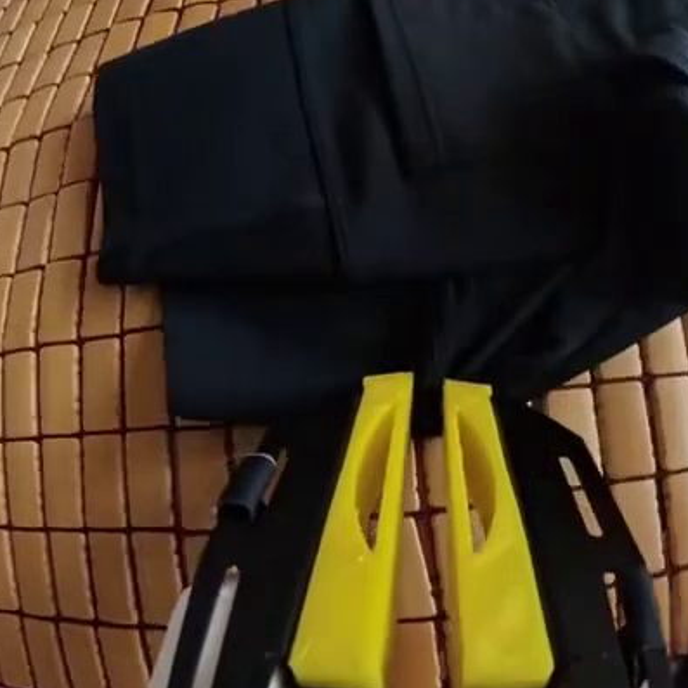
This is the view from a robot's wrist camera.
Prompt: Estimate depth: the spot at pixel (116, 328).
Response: 24.2 cm

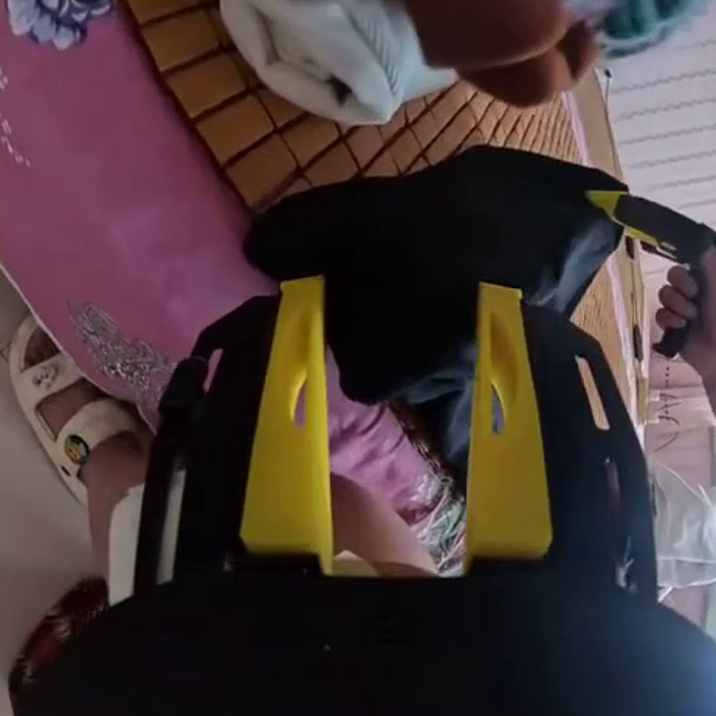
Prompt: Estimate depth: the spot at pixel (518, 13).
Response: 8.7 cm

